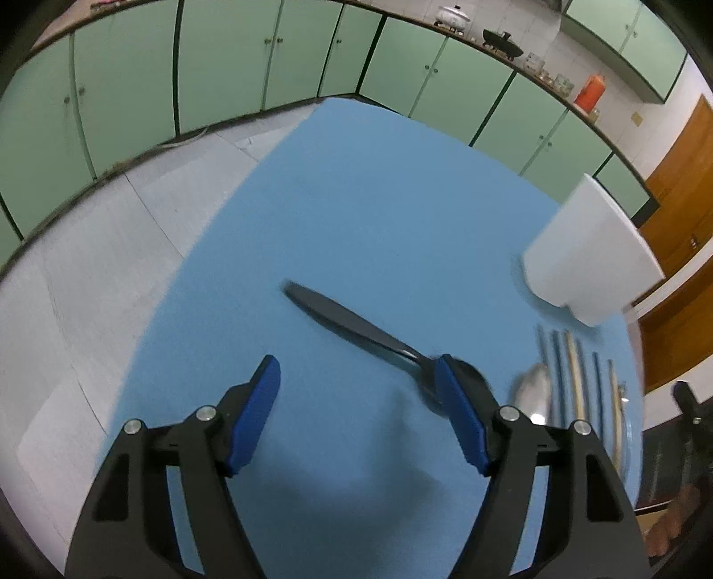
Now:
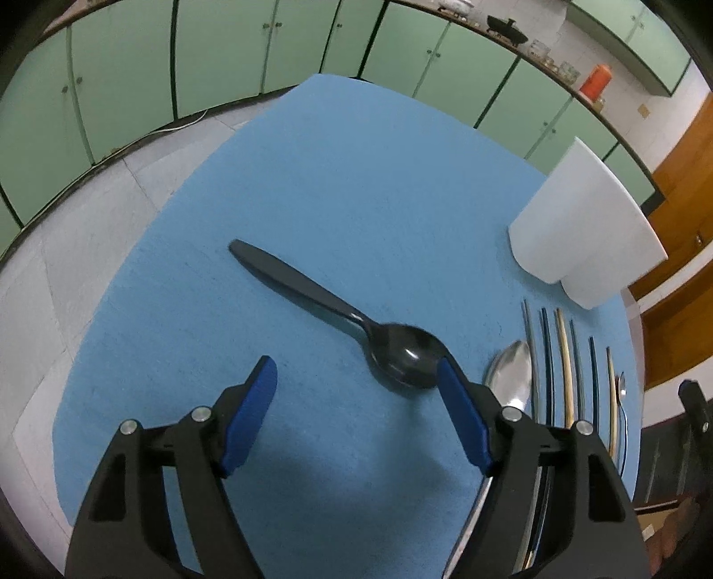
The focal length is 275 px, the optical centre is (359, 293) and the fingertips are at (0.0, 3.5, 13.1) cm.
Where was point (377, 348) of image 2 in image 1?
[427, 382]
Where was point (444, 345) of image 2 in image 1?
[477, 370]
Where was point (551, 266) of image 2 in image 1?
[561, 292]
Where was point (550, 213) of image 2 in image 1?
[561, 244]
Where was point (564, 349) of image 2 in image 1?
[573, 367]
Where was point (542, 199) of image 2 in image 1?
[553, 231]
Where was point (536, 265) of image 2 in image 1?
[547, 291]
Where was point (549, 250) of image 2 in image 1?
[559, 277]
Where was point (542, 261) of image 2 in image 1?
[553, 288]
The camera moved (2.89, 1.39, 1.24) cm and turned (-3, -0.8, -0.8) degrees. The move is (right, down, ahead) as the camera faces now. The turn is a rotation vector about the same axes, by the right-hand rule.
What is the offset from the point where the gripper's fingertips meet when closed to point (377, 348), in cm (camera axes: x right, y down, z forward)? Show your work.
Match in image 1: (427, 382)
Lens distortion: small
Without the rotation = (427, 382) rotated by (3, 0.8, 0.8) degrees = (429, 368)
Parallax in x = 429 - 377 = 52 px
Pixels from centre = 429 - 359 = 70 px
Depth = (focal length * move right - pixels from centre * move ahead) / parallax = (275 * 2.89 - 70 * 1.24) / 52 = (794.75 - 86.8) / 52 = 707.95 / 52 = 13.6 cm
Right of the camera = (x - centre x) * depth / focal length = (377 - 359) * 13.6 / 275 = 0.9 cm
Down from the camera = (y - centre y) * depth / focal length = (348 - 293) * 13.6 / 275 = 2.7 cm
Offset = (right, down, depth) - fingertips = (0.9, 2.7, 13.6) - (0.0, 3.5, 13.1) = (0.9, -0.8, 0.5) cm
If I closed now, would that point be between the fingertips? maybe
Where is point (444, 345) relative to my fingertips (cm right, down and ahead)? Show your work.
Match in image 1: (477, 370)
Lens distortion: too large to triangulate
Depth by eye ≈ 14.1 cm
Right of the camera ≈ 4.6 cm
Down from the camera ≈ 2.8 cm
Offset = (right, down, depth) - fingertips = (4.6, 2.8, 14.1) - (0.0, 3.5, 13.1) = (4.6, -0.7, 1.0) cm
If I closed now, would that point be between the fingertips? maybe
